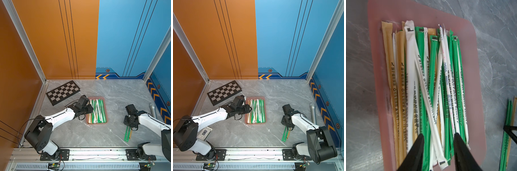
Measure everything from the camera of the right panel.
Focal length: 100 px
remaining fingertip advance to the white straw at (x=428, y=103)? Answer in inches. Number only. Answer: 2.7
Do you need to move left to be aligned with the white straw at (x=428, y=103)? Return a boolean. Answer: true
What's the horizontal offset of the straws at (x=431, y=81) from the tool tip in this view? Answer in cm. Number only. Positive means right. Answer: -1.5
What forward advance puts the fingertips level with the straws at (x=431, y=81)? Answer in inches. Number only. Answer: 3.7
